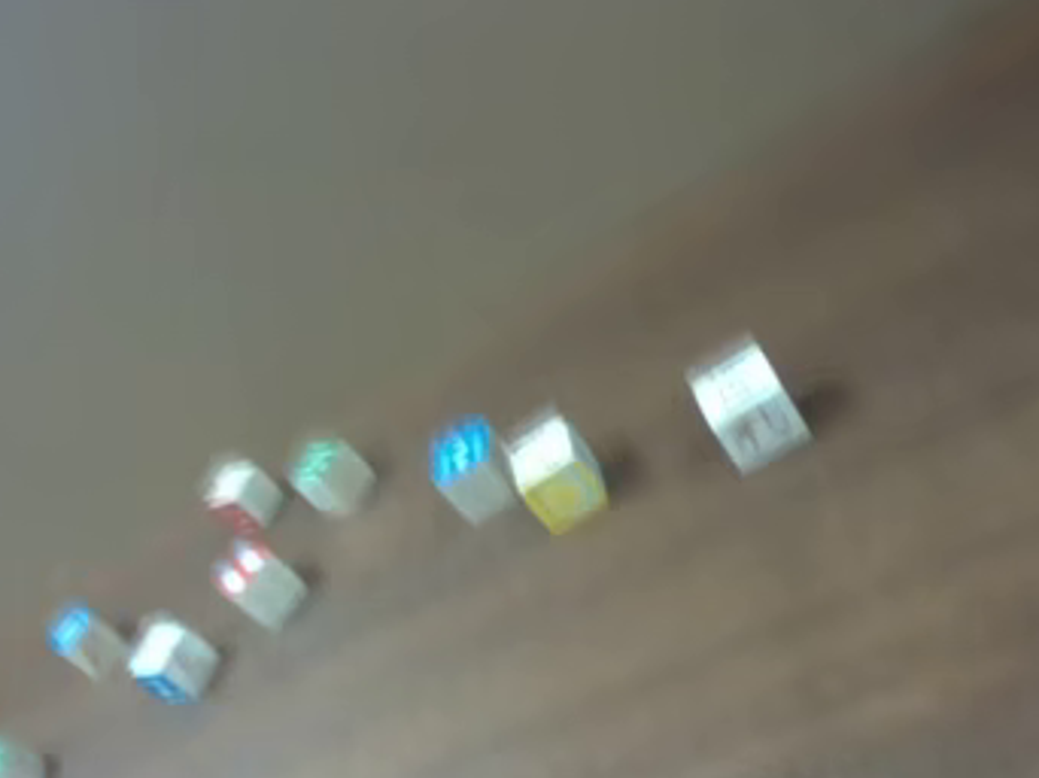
**Question:** State which way the white cube near 745,402 must move sideways for it to be horizontally centred in the photo.
**Answer:** Left

**Question:** in this photo, which way does the yellow-marked cube near 557,472 have to slide to end up at the white cube near 745,402: right or left?
**Answer:** Right

**Question:** is the yellow-marked cube near 557,472 more than 1.8 in across
**Answer:** No

